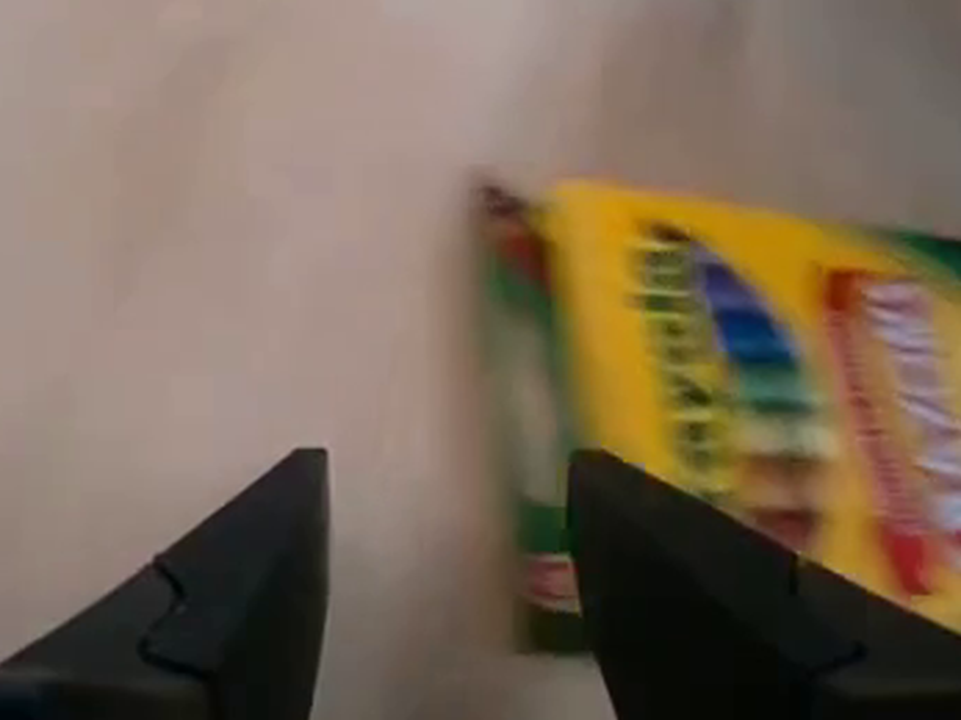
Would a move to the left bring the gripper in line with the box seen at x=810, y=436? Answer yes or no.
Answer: no
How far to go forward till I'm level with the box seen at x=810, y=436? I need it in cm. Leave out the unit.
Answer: 2.2
